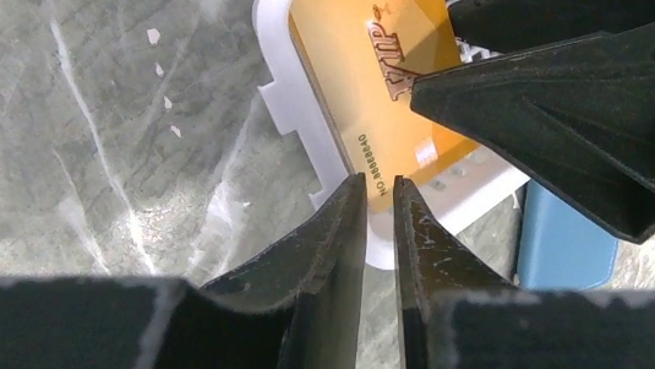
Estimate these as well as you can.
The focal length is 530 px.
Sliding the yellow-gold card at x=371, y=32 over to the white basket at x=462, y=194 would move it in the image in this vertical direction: down.
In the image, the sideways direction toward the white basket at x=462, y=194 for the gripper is right.
